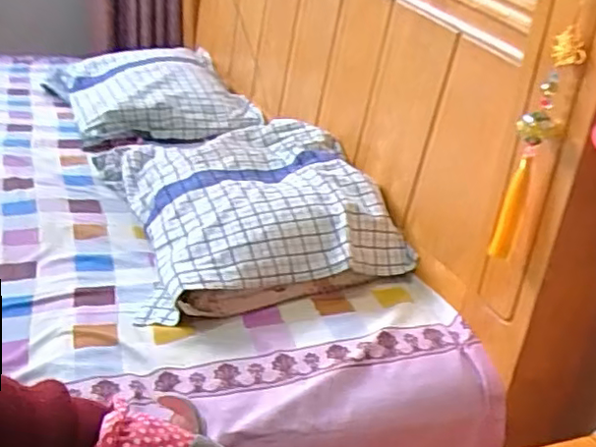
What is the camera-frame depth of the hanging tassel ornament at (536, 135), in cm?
67.6
